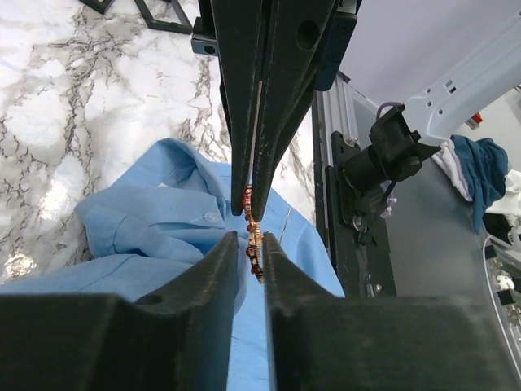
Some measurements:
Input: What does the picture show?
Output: A robot's black gripper holds a small beaded strand over a light blue cloth on a marbled surface, with another robot arm nearby.
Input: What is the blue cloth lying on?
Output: A white marbled surface.
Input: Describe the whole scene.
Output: Black gripper fingers hold a small brown and orange beaded strand above a crumpled light blue cloth on a white marbled surface. To the right, past a dark rail, another robot arm with a white body and black parts is visible. Dark teal and white fabrics lie near the right edge, and dark gripper tips blur the foreground.
Input: Estimate the left/right move needed to align the gripper with the point at (256, 245). Use cm.
Output: 0.3 right
